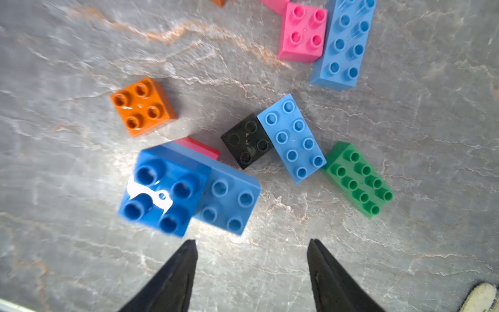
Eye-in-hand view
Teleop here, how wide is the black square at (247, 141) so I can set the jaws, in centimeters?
around 3.2 centimeters

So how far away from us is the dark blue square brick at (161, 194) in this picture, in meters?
around 0.084 meters

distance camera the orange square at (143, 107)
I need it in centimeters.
around 12.9 centimeters

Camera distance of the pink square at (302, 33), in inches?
around 5.3 inches

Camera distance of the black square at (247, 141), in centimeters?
around 13.9 centimeters

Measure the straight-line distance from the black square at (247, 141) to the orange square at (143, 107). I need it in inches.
around 3.2 inches

